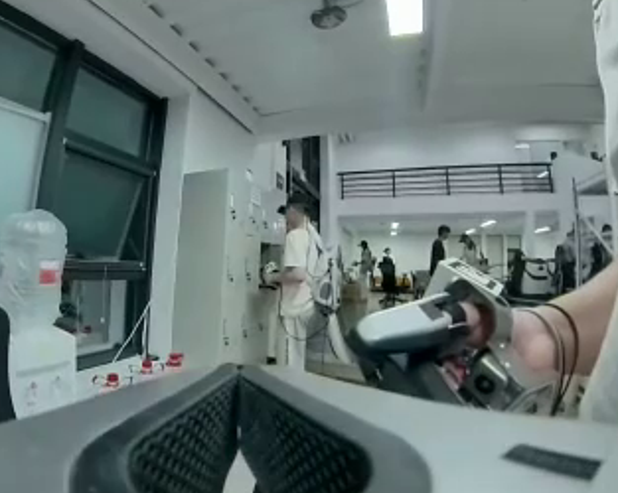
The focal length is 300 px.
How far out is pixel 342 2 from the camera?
164.1 cm

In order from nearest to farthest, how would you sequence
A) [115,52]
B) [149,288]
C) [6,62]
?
[6,62]
[115,52]
[149,288]

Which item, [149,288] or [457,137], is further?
[457,137]

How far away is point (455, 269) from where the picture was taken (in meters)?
0.30

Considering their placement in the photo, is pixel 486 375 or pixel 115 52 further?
pixel 115 52

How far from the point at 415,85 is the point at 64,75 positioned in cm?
300.9

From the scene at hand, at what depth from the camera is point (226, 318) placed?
1.98 m

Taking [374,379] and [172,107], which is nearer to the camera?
[374,379]

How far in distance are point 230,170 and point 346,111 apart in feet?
5.50

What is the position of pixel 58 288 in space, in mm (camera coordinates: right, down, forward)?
(-996, 198, 931)

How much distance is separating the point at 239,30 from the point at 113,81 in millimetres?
1075

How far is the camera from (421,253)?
7.80m

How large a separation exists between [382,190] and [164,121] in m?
6.59

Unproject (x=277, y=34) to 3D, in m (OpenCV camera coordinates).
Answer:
(-0.166, -1.621, 1.971)

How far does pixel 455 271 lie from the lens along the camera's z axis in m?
0.30

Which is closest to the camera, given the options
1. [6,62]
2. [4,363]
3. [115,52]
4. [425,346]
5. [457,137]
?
[425,346]

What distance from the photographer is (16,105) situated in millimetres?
1056

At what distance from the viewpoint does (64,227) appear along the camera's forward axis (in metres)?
0.96

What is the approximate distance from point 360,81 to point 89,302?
309.8 centimetres

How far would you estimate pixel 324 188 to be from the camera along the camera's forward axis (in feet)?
24.82

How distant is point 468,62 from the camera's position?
233.0 cm

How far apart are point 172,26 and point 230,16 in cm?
45.1

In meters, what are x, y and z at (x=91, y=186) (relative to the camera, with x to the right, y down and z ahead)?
(-1.467, -0.406, 1.653)
